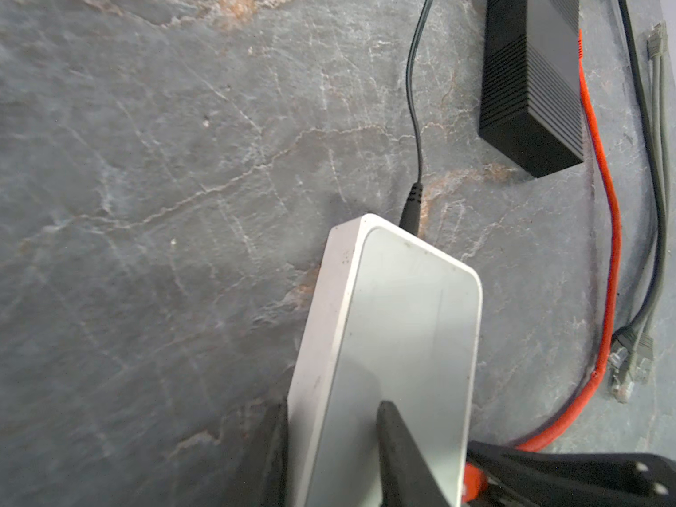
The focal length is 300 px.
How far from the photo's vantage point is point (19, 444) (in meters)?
0.07

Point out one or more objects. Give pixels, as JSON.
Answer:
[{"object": "red cable", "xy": [615, 249]}]

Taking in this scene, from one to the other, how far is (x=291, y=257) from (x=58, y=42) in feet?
0.29

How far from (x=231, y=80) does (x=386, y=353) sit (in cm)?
10.4

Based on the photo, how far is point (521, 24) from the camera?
0.18 meters

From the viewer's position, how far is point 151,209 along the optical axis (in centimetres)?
8.9

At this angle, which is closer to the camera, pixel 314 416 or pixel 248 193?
pixel 314 416

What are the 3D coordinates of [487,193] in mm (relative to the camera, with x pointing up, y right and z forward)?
(34, 89, 184)

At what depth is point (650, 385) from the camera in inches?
11.49

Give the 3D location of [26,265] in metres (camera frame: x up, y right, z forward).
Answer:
(-0.003, -0.079, 0.073)

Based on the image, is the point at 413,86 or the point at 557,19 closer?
the point at 413,86

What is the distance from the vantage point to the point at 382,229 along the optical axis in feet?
0.34

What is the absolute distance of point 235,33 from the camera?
0.11 meters

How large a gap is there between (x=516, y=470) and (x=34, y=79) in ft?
0.67

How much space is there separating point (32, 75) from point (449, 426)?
164mm

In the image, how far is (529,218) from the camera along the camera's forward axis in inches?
8.14

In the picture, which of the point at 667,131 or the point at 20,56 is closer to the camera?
the point at 20,56

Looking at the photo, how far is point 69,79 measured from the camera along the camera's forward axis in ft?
0.27
